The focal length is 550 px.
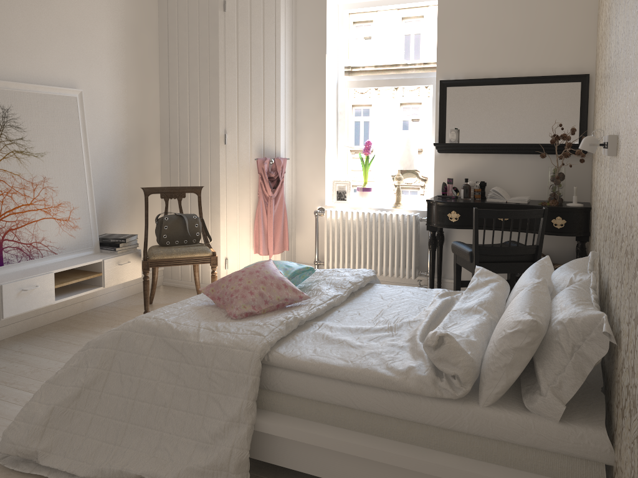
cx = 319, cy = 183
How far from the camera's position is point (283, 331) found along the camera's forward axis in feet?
6.82

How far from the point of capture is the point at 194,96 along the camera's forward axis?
4.53 meters

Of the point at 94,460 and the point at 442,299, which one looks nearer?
the point at 94,460

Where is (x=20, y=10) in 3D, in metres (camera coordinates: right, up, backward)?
(-1.89, 1.09, -3.48)

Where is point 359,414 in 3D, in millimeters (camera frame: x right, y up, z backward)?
(136, -769, -1832)

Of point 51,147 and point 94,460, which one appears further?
point 51,147

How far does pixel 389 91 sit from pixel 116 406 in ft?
11.3

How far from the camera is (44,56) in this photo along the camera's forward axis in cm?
365

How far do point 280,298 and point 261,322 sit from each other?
23 cm

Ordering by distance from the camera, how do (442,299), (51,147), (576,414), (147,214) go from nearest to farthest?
(576,414) → (442,299) → (51,147) → (147,214)

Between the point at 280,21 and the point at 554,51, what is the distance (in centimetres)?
215

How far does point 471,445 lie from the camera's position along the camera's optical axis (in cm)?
168

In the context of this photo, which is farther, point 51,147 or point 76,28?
point 76,28

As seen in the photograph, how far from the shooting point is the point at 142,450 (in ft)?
6.45

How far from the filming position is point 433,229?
13.4ft

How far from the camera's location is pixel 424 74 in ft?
15.2

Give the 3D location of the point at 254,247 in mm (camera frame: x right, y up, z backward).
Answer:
(-534, -528, -4555)

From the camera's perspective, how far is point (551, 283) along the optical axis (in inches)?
90.3

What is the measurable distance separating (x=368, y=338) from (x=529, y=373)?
0.58 metres

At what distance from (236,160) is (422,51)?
1814mm

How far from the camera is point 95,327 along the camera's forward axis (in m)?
3.67

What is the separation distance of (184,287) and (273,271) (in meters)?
2.44

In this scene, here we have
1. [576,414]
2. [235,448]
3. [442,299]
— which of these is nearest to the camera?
[576,414]
